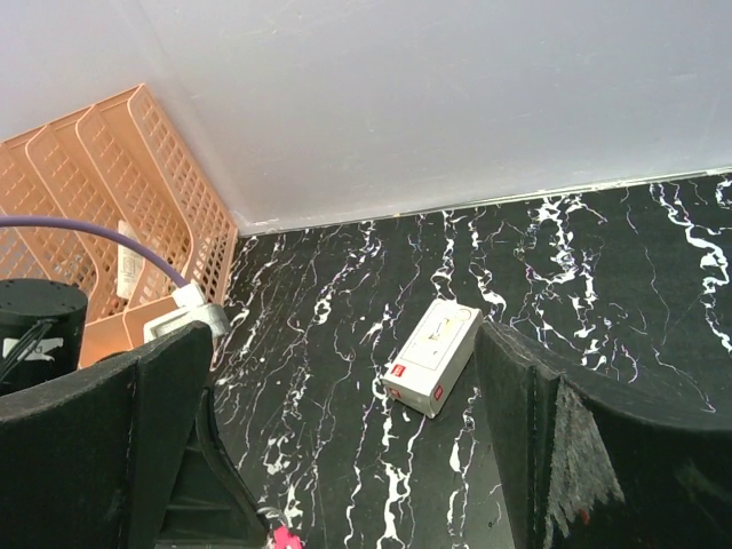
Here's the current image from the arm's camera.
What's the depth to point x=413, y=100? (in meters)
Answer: 0.584 meters
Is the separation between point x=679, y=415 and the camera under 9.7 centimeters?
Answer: Yep
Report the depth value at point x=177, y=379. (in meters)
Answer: 0.120 meters
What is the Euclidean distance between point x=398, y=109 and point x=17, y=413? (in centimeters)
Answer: 59.0 centimeters
